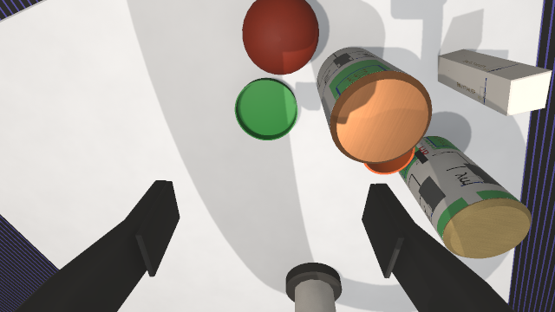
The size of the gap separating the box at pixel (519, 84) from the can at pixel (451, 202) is 6.1 cm.
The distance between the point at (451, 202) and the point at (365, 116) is 11.9 cm.
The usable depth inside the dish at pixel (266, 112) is 1.0 cm.
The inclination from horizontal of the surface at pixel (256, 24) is 39°.
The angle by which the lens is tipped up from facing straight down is 29°.
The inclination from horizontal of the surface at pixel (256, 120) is 0°.
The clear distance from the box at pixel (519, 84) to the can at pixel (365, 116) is 5.5 cm.
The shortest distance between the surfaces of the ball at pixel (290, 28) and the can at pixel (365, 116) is 1.7 cm.
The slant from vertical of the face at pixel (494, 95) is 0°.
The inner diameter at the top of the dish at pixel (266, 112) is 6.6 cm.
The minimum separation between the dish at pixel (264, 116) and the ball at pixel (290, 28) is 1.6 cm.
